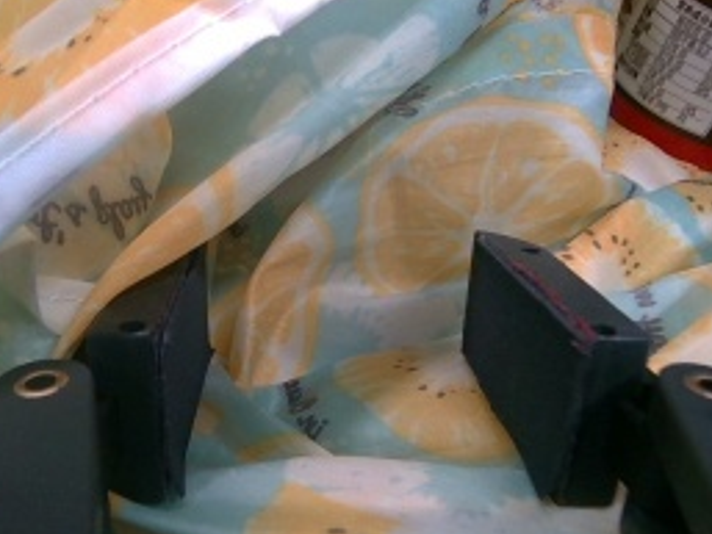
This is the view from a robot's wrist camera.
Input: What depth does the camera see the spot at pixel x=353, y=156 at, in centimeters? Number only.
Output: 11.0
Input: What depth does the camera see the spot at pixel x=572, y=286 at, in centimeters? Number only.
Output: 7.8
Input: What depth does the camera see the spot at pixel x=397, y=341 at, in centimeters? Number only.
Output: 11.5
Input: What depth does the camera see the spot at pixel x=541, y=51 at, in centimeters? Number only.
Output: 11.4
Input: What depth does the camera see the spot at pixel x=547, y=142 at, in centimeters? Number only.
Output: 11.3
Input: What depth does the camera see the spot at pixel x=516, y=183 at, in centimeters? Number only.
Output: 11.5
